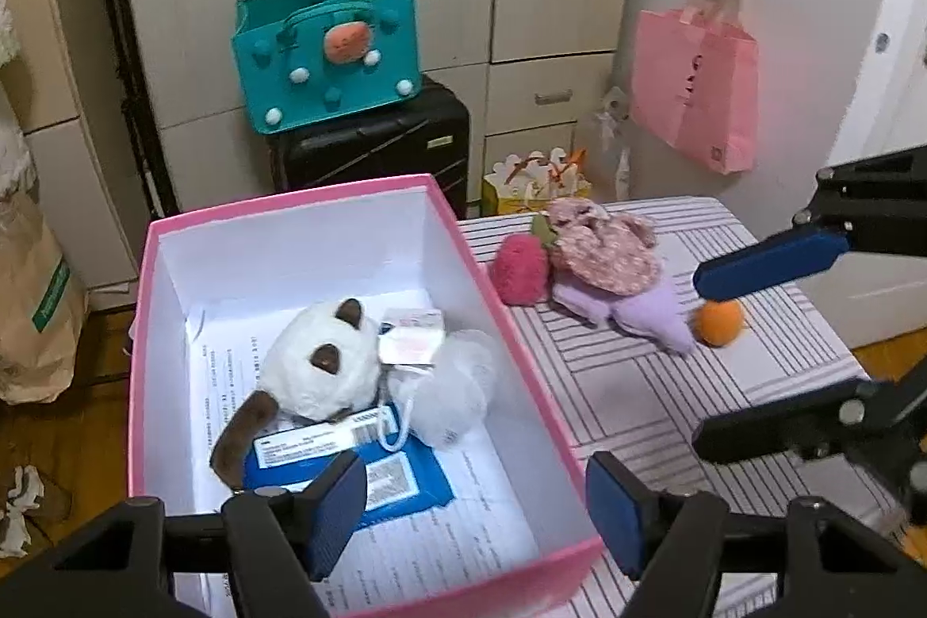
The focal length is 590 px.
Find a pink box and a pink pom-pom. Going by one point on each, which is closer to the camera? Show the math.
Pink box: pixel (496, 444), depth ≈ 37.1 cm
Pink pom-pom: pixel (521, 269), depth ≈ 45.3 cm
Comparison: 37.1 < 45.3
Answer: pink box
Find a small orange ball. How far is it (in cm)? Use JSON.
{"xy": [719, 322], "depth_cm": 44.5}
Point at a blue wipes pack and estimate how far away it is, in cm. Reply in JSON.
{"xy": [430, 480], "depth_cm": 34.4}
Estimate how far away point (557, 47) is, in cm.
122.8
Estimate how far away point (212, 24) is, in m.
0.878
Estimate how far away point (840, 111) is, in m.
0.772
